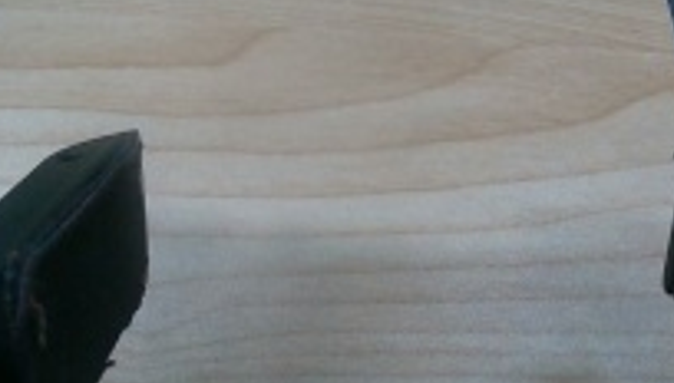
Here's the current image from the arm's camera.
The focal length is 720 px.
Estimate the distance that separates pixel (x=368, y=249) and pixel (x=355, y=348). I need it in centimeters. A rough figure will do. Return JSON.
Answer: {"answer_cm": 2}
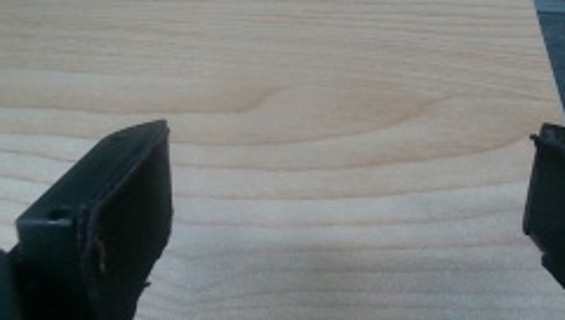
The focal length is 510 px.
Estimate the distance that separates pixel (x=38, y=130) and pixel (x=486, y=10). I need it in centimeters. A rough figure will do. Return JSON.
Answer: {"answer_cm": 17}
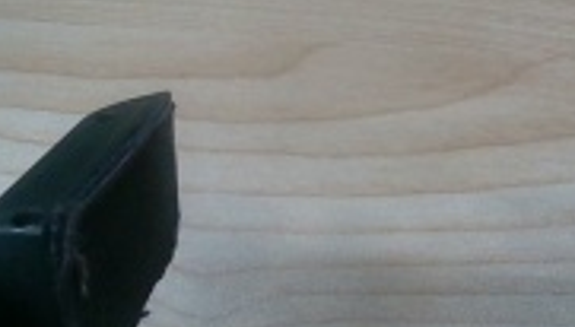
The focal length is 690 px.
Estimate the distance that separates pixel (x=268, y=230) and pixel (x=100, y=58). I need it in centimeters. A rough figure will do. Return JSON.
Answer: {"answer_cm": 7}
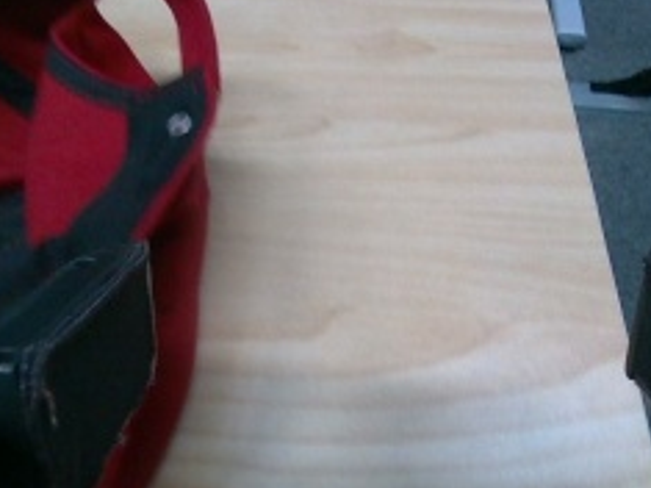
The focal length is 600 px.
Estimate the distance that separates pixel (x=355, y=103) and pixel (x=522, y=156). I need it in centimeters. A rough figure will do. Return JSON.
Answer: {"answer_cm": 8}
